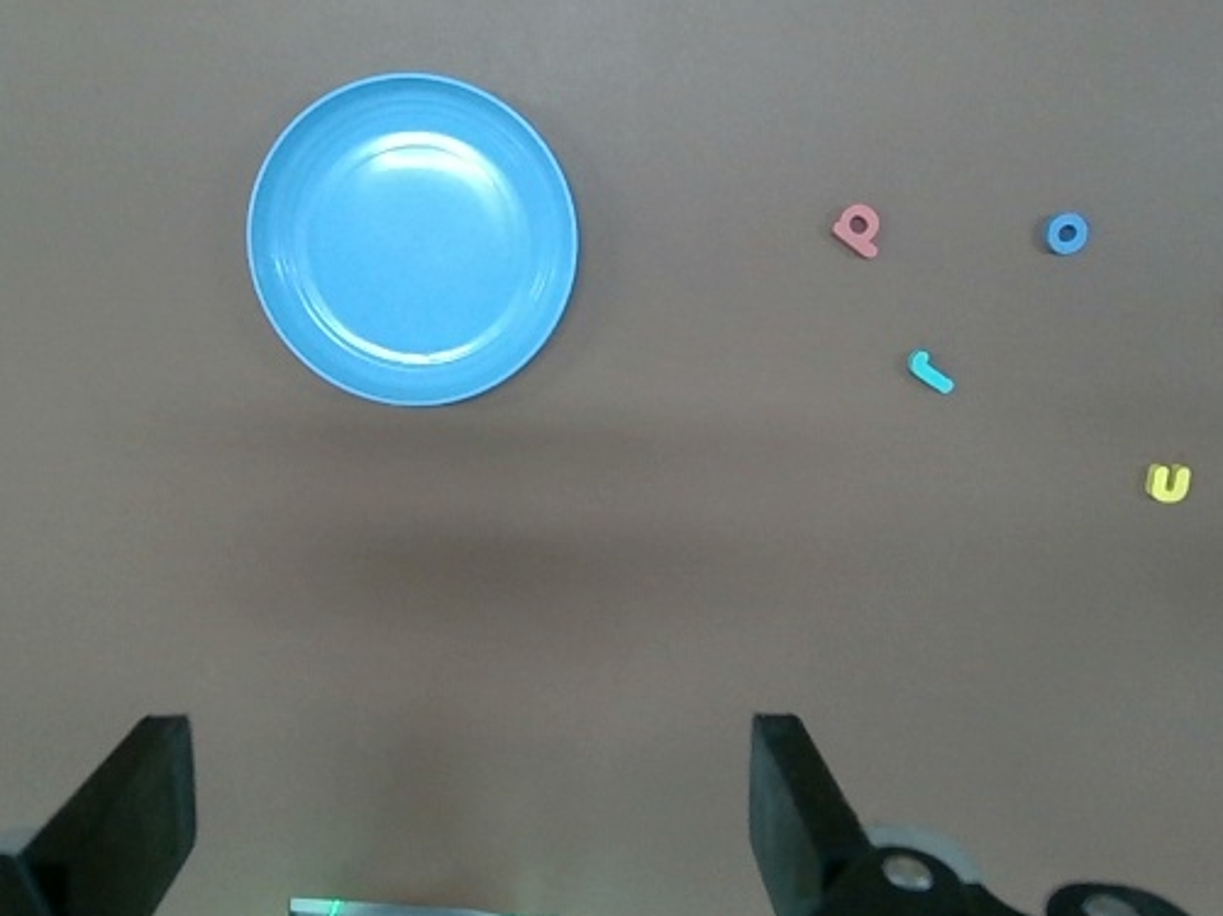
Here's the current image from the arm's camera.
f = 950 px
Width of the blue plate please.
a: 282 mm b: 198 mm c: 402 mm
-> b
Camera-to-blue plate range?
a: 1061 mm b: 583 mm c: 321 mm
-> b
